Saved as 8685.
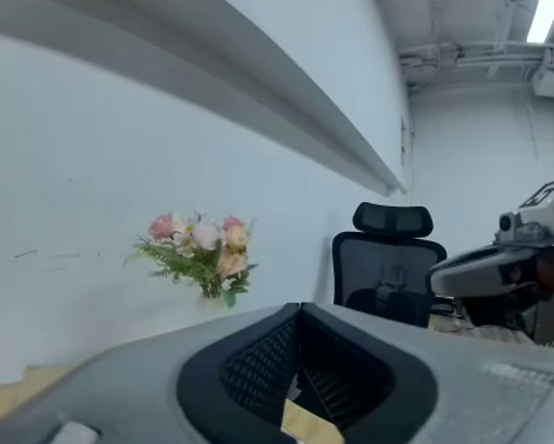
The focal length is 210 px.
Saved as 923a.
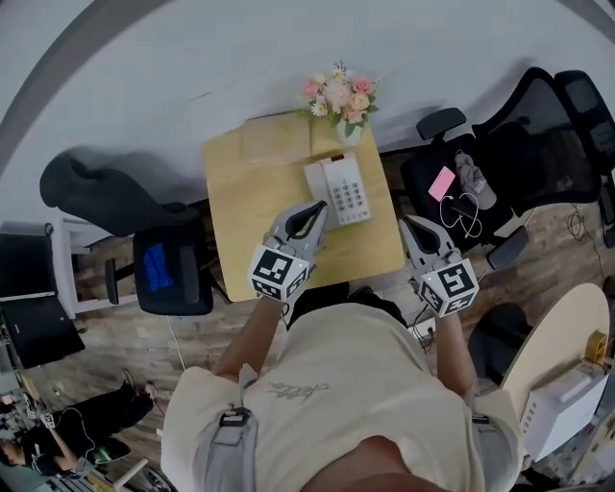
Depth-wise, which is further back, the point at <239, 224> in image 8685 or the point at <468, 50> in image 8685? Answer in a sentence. Comparing the point at <468, 50> in image 8685 and the point at <239, 224> in image 8685, the more distant object is the point at <468, 50> in image 8685.
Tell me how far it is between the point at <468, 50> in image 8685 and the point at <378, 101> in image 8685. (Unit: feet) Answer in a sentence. The Euclidean distance from the point at <468, 50> in image 8685 to the point at <378, 101> in image 8685 measures 6.1 ft.
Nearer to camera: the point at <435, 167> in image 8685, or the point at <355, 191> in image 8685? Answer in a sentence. Of the point at <435, 167> in image 8685 and the point at <355, 191> in image 8685, nearest the camera position is the point at <355, 191> in image 8685.
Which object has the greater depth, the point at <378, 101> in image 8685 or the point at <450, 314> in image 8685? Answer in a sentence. Comparing the point at <378, 101> in image 8685 with the point at <450, 314> in image 8685, the object at greater depth is the point at <450, 314> in image 8685.
